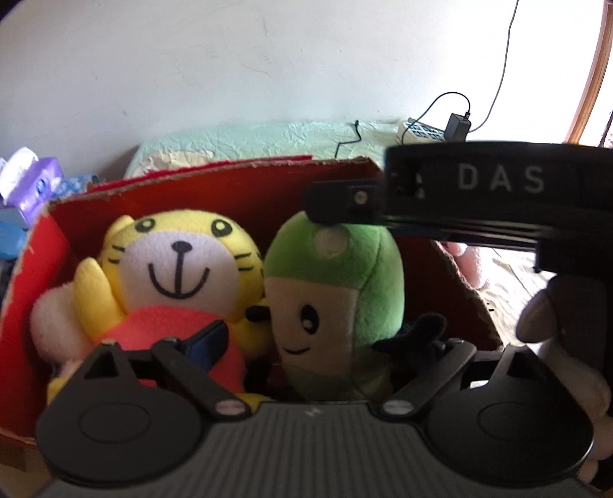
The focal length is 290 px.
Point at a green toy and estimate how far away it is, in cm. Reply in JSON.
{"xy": [333, 291], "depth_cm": 11.7}
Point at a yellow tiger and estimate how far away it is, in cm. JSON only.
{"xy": [169, 276], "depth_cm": 14.6}
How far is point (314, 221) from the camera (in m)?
0.121
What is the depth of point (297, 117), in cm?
58.4
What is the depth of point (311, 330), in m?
0.122
